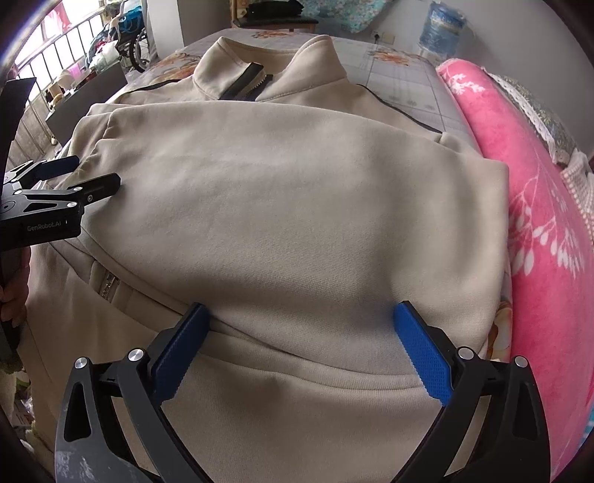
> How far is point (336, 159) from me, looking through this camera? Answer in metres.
Approximately 0.137m
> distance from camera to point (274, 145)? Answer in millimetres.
Approximately 145mm
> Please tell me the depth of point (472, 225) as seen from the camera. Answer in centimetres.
Approximately 11.1cm
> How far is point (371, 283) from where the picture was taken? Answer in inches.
Approximately 3.9in
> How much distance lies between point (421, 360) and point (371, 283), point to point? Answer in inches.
Approximately 1.7in
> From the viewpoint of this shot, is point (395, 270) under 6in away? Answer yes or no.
Yes
